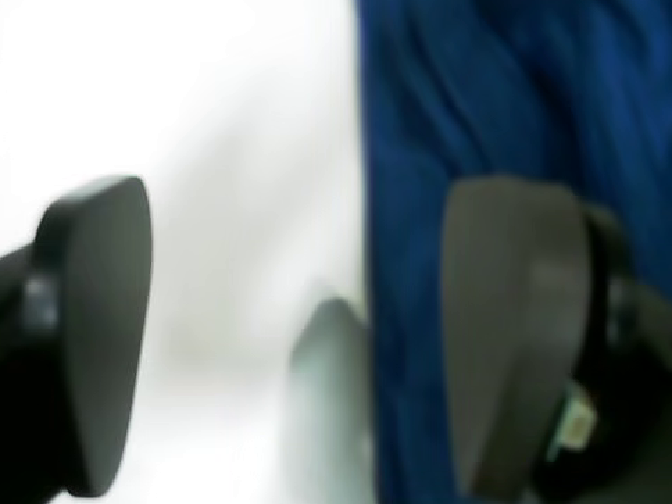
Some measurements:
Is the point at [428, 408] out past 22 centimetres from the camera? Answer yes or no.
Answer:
No.
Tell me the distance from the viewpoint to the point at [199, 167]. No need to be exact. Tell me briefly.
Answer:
18 centimetres, roughly.
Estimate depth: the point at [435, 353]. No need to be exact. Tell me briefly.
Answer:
17 centimetres, roughly.
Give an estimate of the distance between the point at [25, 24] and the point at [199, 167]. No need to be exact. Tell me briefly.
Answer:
approx 5 centimetres
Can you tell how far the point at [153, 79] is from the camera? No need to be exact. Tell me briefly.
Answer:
Close to 18 centimetres.
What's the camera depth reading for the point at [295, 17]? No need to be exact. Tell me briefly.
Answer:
Approximately 17 centimetres.
